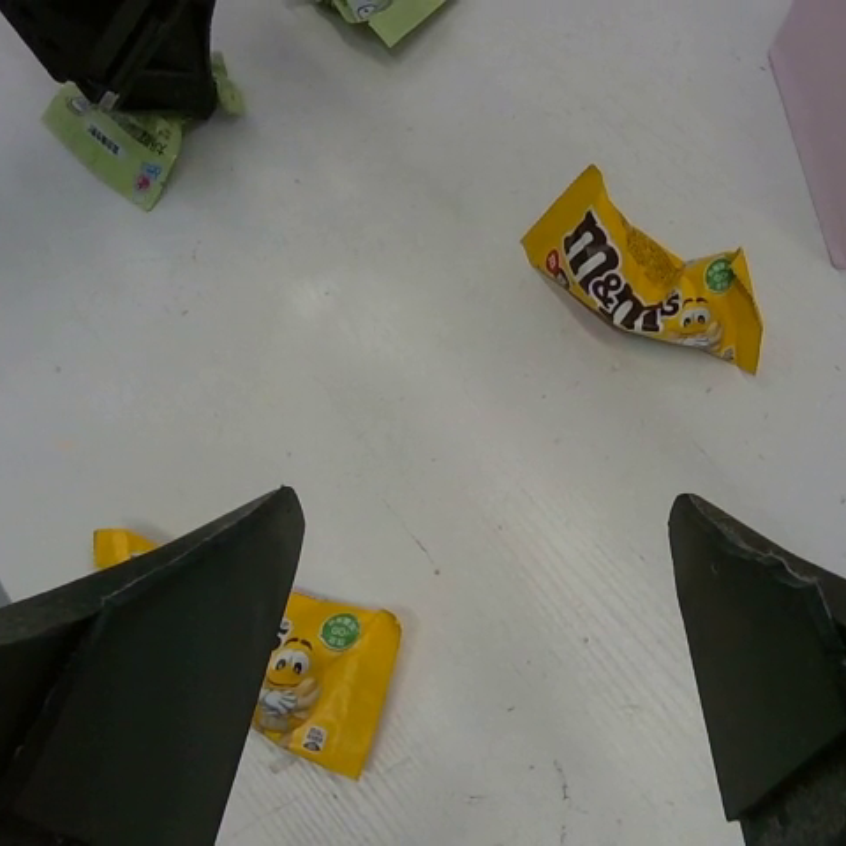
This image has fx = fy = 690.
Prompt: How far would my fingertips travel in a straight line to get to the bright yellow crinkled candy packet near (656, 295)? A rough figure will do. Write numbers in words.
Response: Twenty-two centimetres.

